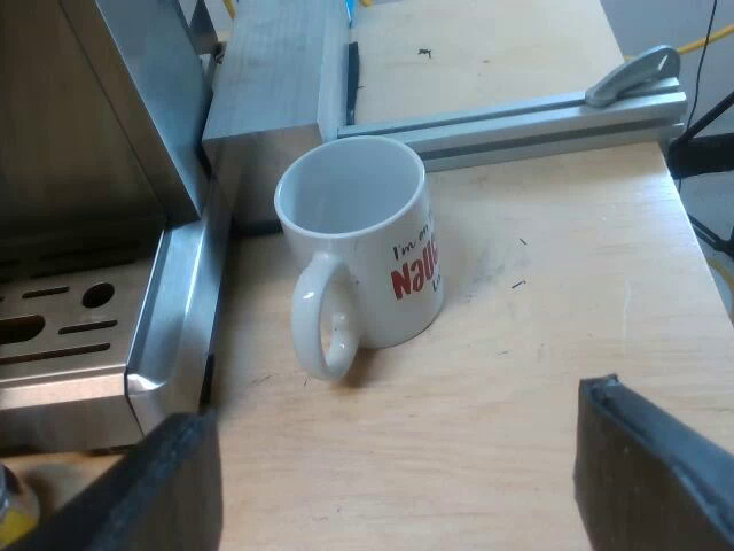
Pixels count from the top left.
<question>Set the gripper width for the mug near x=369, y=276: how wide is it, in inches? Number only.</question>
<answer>3.1</answer>
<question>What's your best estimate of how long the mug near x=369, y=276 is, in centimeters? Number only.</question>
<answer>12.1</answer>
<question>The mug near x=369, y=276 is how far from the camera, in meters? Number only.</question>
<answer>0.363</answer>
